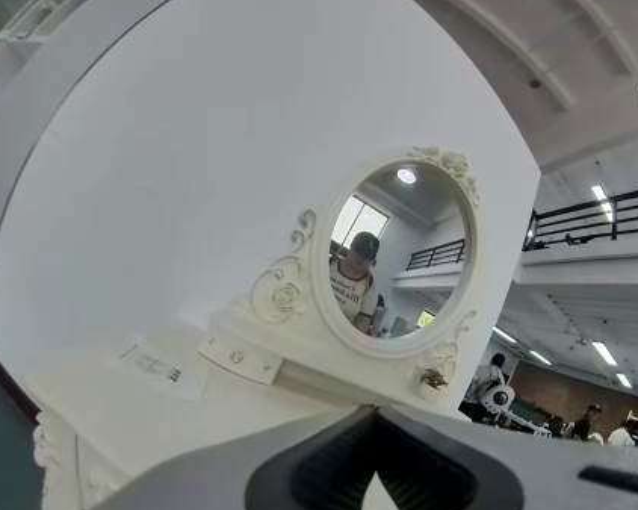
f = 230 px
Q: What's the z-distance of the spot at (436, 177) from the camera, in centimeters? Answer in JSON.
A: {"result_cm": 67.9}
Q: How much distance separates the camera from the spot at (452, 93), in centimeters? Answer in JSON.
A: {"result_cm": 71.5}
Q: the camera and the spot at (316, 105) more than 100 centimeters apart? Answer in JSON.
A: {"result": false}
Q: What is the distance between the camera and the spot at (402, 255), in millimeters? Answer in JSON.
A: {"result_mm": 657}
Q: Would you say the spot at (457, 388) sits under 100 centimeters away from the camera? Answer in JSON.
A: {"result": true}
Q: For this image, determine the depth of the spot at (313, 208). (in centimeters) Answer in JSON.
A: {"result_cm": 60.1}
